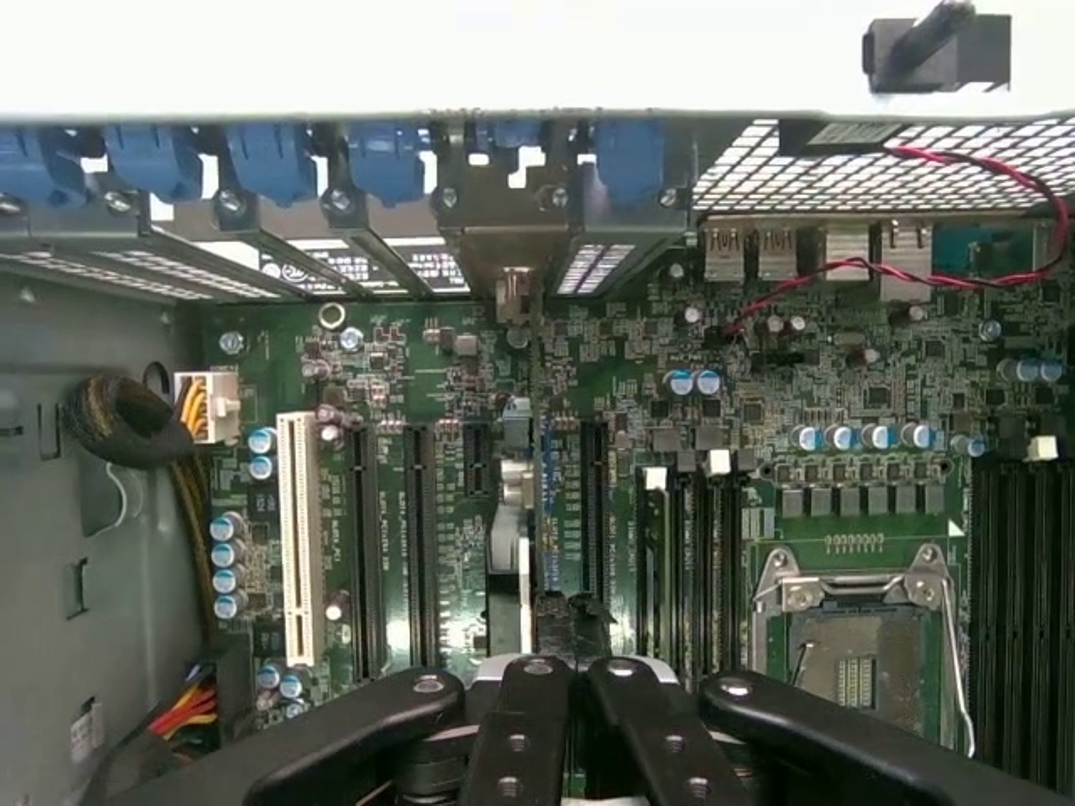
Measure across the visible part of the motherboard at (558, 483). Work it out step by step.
Actual size ≈ 27.4 cm
Edges: (214, 472), (974, 497)
Size in pixels = sqrt((974 - 214)^2 + (497 - 472)^2) = 760 px
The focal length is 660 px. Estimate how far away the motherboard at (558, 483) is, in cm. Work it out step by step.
Distance = focal length * actual size / size in pixels = 660 * 27.4 / 760 = 23.8 cm
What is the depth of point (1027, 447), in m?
0.225
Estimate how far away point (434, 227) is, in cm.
13.2
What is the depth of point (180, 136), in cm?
10.9
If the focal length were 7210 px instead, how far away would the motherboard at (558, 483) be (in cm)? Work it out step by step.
Distance = focal length * actual size / size in pixels = 7210 * 27.4 / 760 = 259.9 cm
